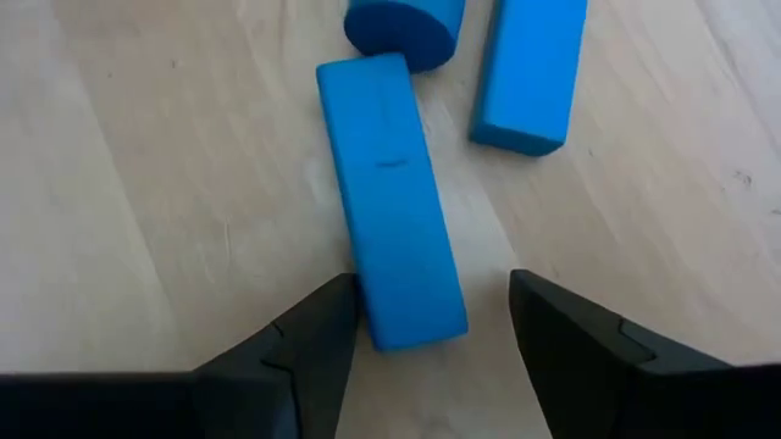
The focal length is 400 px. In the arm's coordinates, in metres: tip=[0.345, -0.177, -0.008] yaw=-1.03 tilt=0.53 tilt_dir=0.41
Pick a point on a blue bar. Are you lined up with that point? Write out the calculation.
Blue bar: at (391, 194)
Spot straight below the gripper: (432, 288)
Gap right in the picture ≈ -0.012 m
Gap up in the picture ≈ 0.022 m
Picture right, in the arm's axes = (cos(yaw), sin(yaw)) = (cos(-1.03), sin(-1.03)) = (0.515, -0.857)
Picture up, in the arm's axes = (-sin(yaw), cos(yaw)) = (0.857, 0.515)
Move = gap right * picture right + gap up * picture up = -0.012 * (0.515, -0.857) + 0.022 * (0.857, 0.515) = (0.013, 0.022) m
Target = tip + move = (0.345, -0.177) + (0.013, 0.022) = (0.358, -0.155) m
Length of the move = sqrt(0.013^2 + 0.022^2) = 0.026 m
Lined up (within 0.02 m)? 0.026 >= 0.02, so no
